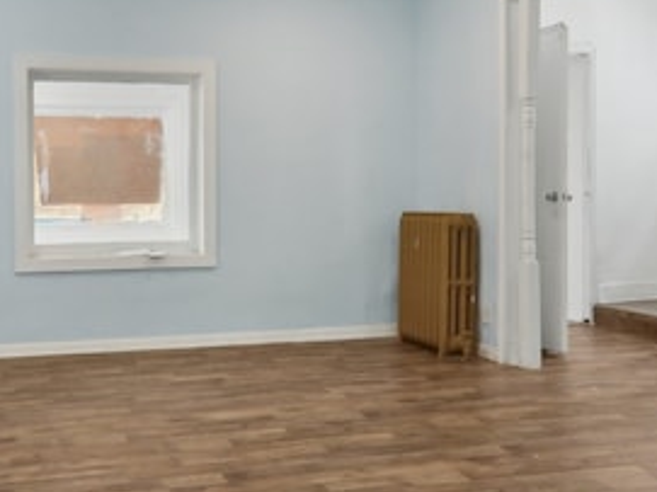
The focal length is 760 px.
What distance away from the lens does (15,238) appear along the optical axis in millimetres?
4437

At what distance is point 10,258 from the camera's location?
4449 millimetres

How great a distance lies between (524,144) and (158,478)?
301 centimetres

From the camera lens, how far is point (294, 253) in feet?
17.2

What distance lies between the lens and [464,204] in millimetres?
5116

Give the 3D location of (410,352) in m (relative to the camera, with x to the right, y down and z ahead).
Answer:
(0.48, 0.66, 5.07)

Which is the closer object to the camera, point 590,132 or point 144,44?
point 144,44

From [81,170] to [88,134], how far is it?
0.84 feet

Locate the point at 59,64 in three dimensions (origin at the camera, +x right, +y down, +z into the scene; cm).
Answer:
(-168, -114, 447)

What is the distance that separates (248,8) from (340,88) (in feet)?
2.77

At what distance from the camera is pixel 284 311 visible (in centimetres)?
526

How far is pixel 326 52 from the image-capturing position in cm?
522

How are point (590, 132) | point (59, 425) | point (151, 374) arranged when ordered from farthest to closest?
1. point (590, 132)
2. point (151, 374)
3. point (59, 425)

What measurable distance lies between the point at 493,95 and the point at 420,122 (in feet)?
2.57

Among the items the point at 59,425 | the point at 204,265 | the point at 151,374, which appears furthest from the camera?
the point at 204,265

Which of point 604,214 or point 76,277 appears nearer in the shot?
point 76,277

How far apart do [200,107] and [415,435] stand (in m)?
2.56

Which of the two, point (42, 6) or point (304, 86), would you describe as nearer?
point (42, 6)

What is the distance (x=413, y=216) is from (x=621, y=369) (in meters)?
1.49

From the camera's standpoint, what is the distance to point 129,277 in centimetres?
479

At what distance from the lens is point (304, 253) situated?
5.27 metres

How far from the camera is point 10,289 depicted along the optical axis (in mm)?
4466

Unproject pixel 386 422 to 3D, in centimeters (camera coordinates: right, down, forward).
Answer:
(23, 77, 355)
